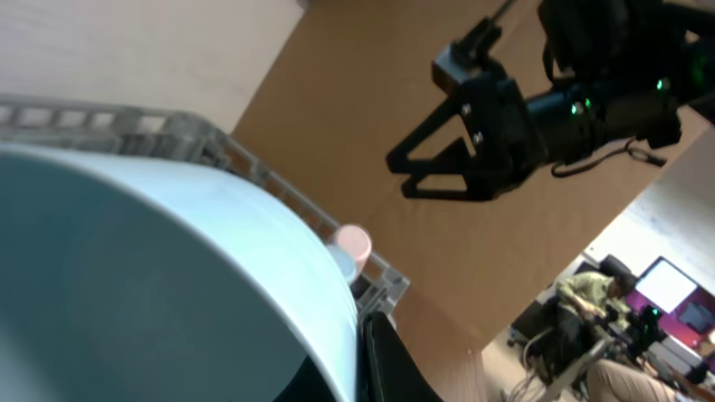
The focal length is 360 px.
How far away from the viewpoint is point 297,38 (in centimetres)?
82.0

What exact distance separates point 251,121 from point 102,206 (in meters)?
0.815

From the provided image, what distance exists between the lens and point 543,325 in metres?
3.020

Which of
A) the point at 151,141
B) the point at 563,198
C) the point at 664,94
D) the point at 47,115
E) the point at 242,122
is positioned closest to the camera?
the point at 664,94

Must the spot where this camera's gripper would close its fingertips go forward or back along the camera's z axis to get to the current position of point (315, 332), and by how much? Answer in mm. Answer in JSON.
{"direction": "back", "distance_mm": 26}

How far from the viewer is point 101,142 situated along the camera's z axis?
1.527 ft

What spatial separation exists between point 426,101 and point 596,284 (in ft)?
10.839

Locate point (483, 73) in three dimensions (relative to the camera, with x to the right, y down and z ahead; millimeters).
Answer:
(100, -104, 293)

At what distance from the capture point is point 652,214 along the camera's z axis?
3.290 m

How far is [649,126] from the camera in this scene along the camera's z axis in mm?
269

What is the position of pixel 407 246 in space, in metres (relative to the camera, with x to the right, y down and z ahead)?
(0.108, 0.102, 0.836)

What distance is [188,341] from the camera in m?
0.125

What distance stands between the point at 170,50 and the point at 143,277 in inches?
23.27

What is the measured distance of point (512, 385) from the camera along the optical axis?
261.5 centimetres

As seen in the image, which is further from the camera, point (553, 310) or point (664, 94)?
point (553, 310)

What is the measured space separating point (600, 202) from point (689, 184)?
343.8 cm

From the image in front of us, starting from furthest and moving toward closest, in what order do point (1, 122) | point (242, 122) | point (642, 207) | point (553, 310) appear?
point (642, 207), point (553, 310), point (242, 122), point (1, 122)

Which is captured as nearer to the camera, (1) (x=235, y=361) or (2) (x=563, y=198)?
(1) (x=235, y=361)

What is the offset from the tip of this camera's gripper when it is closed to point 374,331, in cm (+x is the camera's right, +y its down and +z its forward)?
(0.4, -0.6, -1.7)

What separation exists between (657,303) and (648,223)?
150.7 cm

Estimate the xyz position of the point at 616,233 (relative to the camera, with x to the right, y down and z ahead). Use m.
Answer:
(2.418, 0.305, 3.394)

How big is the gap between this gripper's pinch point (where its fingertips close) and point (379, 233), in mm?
753

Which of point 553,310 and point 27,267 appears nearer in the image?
point 27,267

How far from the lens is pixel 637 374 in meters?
1.629

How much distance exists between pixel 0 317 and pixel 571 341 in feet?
10.999

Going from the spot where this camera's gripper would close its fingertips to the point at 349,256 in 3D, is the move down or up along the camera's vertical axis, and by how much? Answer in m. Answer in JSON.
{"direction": "down", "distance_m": 0.034}

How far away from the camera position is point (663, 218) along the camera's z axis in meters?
3.254
